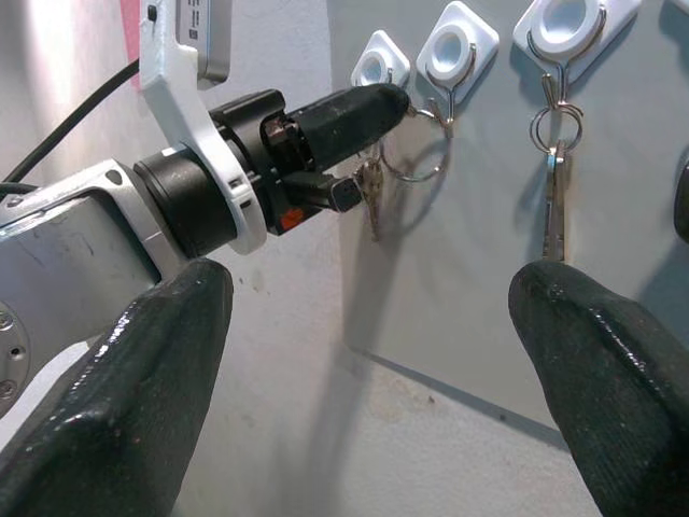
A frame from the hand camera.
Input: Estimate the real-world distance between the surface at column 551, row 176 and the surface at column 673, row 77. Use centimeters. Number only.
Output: 5.4
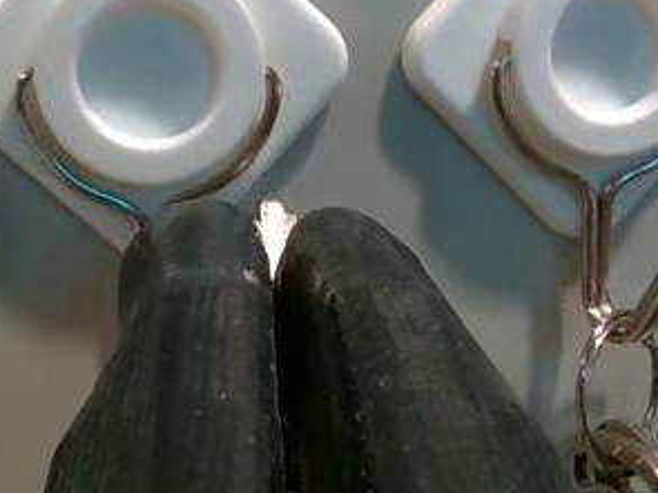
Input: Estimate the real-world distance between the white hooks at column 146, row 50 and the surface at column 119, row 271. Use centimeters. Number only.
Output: 3.0
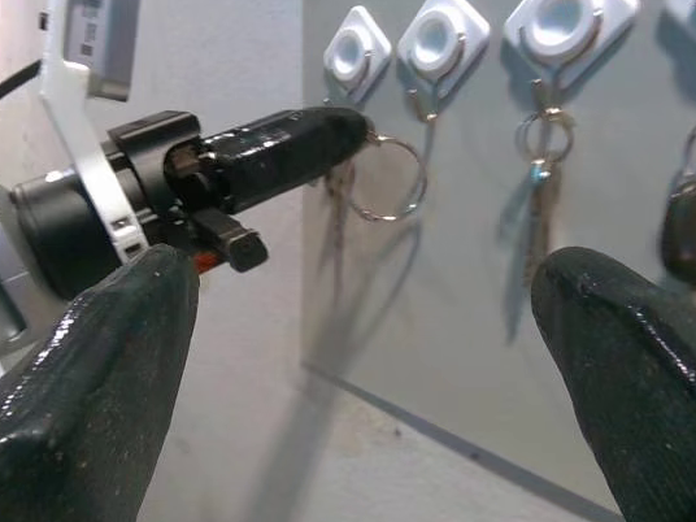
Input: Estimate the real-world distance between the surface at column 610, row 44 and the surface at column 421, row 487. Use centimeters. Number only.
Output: 24.1
